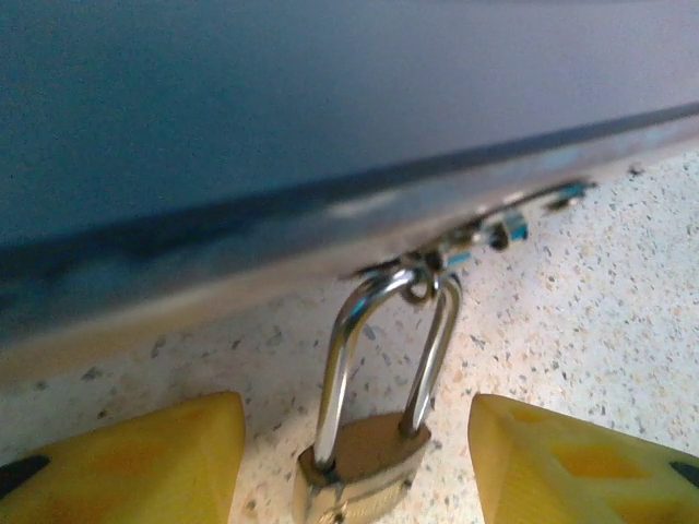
Find the distance between the surface at <305, 479> and the surface at <251, 371>. No need to be exact. Say it as you would aloud. twenty-nine millimetres
Of the surface at <692, 156> and the surface at <251, 371>, which has the smaller depth? the surface at <251, 371>
is the surface at <684, 414> nearer to camera compared to the surface at <305, 479>
Yes or no? no
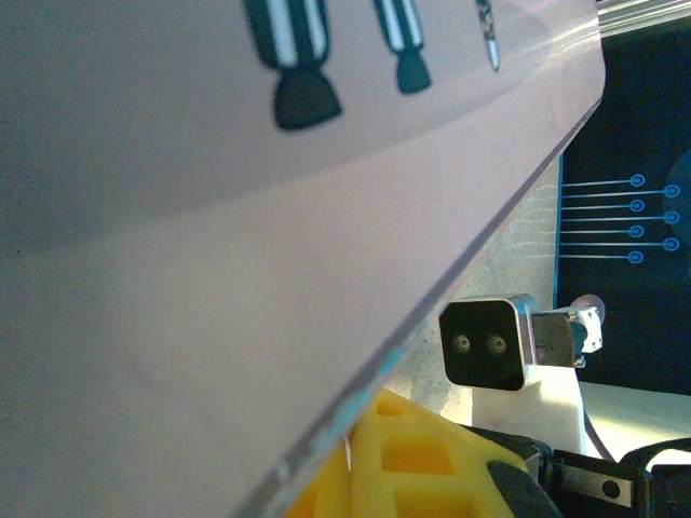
Find the distance between the surface at <647, 381> and the surface at <648, 198>. No need to be exact. Say it as you would aloud. two hundred fifty-one millimetres
Of the surface at <333, 353> and the surface at <648, 198>, which has the smaller depth? the surface at <333, 353>
is the surface at <485, 286> nearer to camera compared to the surface at <647, 381>
Yes or no? yes
